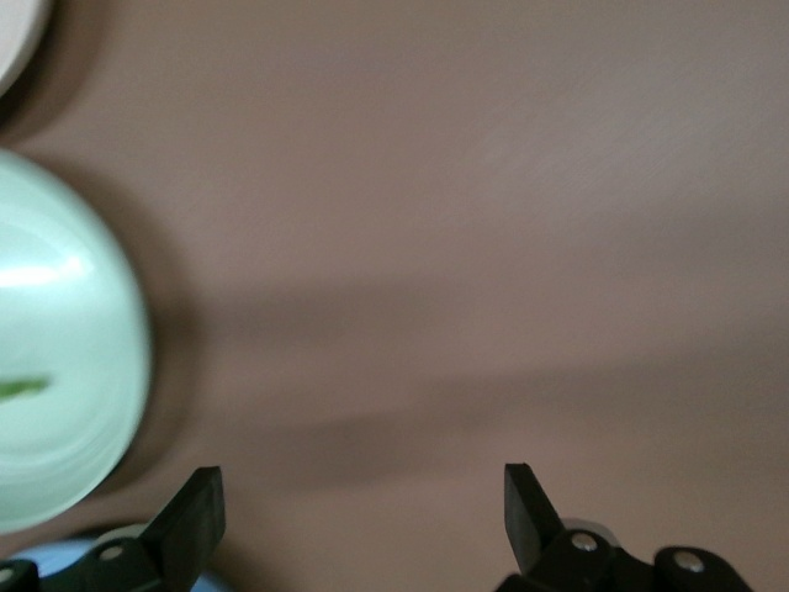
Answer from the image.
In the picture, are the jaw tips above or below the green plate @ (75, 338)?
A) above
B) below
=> B
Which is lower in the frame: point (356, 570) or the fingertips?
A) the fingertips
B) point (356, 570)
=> B
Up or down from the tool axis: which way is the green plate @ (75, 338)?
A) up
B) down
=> A
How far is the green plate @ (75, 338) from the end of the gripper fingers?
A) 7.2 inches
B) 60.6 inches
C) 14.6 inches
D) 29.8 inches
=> A
